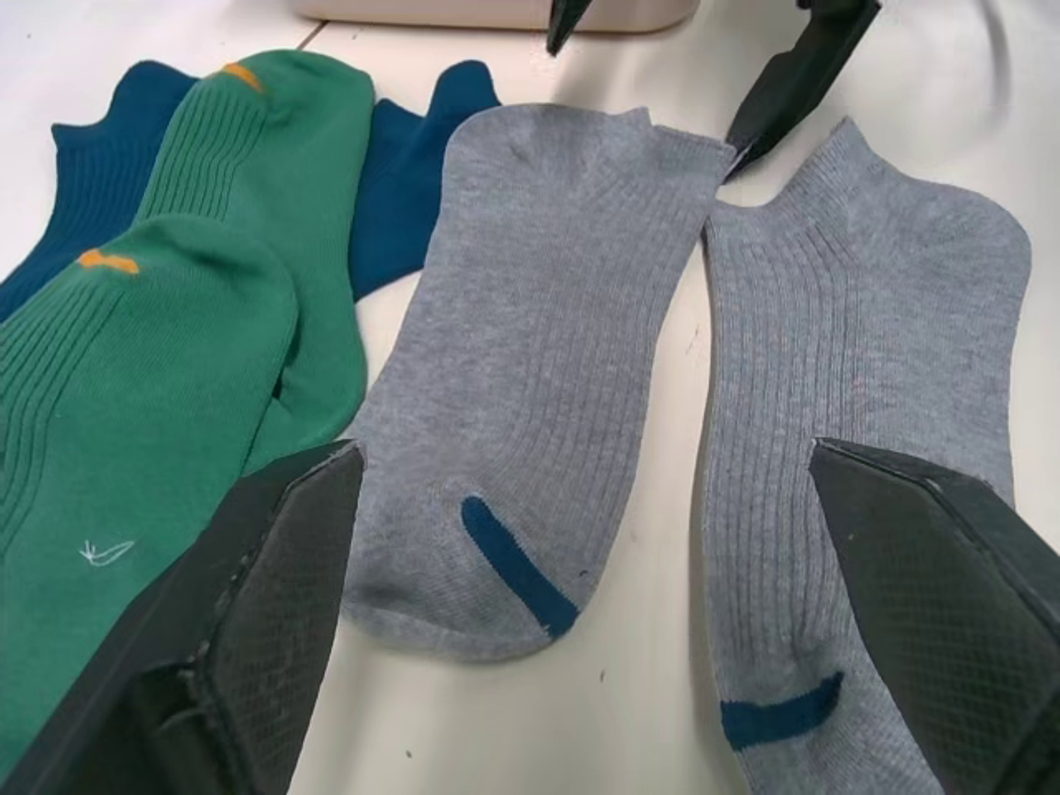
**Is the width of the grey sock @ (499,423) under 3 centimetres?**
no

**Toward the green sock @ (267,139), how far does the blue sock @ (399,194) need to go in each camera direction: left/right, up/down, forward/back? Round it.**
left by 6 centimetres, then up by 3 centimetres, then forward by 2 centimetres

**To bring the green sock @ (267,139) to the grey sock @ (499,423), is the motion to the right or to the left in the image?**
right

